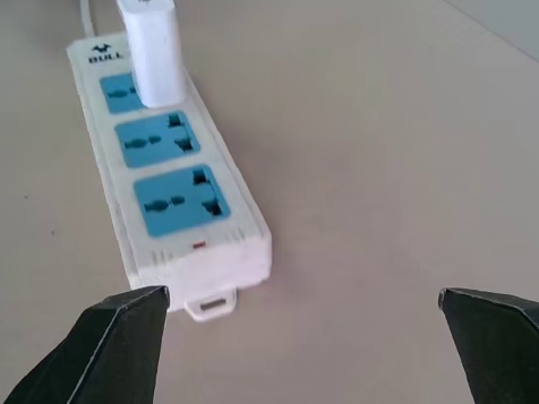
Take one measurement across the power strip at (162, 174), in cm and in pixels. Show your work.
Real size ≈ 5.7 cm
Opposite edges: (104, 190), (230, 156)
Size in pixels = √((230 - 104)² + (190 - 156)²) = 131 px
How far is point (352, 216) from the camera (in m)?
0.23
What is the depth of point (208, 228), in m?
0.18
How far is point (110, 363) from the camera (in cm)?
6.9
